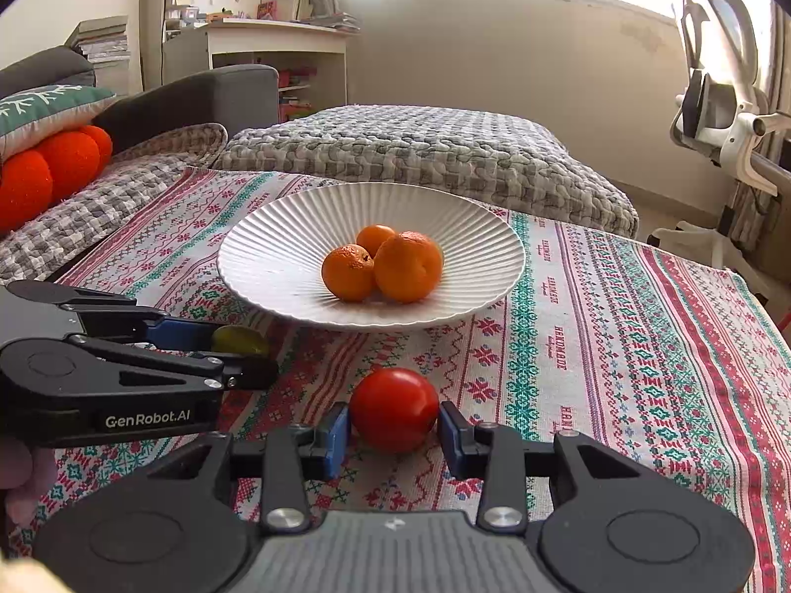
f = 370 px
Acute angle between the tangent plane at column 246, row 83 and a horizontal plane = 86 degrees
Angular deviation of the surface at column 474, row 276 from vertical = 64 degrees
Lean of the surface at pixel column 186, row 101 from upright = 5 degrees
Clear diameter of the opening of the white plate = 0.196 m
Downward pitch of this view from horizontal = 35 degrees
